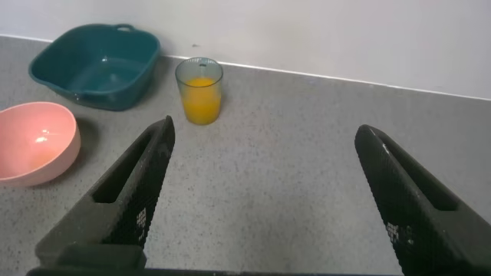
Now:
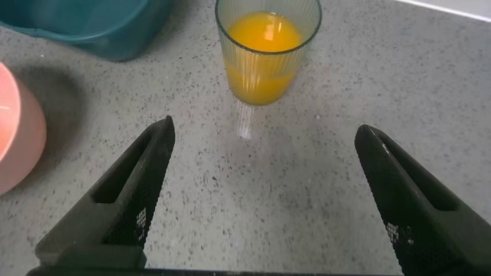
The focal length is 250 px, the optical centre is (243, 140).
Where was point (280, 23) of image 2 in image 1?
[208, 80]
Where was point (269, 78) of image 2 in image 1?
[205, 103]
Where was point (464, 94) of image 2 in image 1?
[316, 109]
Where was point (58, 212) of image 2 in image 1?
[85, 192]
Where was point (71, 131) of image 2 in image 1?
[91, 149]
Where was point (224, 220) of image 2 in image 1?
[189, 183]
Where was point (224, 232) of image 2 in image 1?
[189, 189]
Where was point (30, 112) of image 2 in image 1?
[78, 129]
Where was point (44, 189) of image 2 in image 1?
[75, 181]
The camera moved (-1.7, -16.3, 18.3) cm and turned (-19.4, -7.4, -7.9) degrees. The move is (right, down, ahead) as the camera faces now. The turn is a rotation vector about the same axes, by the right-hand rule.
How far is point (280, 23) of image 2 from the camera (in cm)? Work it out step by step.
In image 1: (208, 80)
Lens distortion: small
Corrected for the turn = (208, 80) rotated by (19.4, 7.4, 7.9) degrees = (254, -23)
Shift in y = -23 - 23 = -46 px
Pixels from centre = -23 - 140 = -163 px
Depth = (focal length * move down - pixels from centre * move ahead) / shift = (250 * (-16.3) - (-163) * 18.3) / (-46) = (-4075 - (-2982.9)) / (-46) = -1092.1 / (-46) = 23.7 cm
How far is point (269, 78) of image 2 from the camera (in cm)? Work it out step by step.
In image 1: (205, 103)
Lens distortion: small
Corrected for the turn = (205, 103) rotated by (19.4, 7.4, 7.9) degrees = (248, 6)
Shift in y = 6 - 78 = -72 px
Pixels from centre = 6 - 140 = -134 px
Depth = (focal length * move down - pixels from centre * move ahead) / shift = (250 * (-16.3) - (-134) * 18.3) / (-72) = (-4075 - (-2452.2)) / (-72) = -1622.8 / (-72) = 22.5 cm
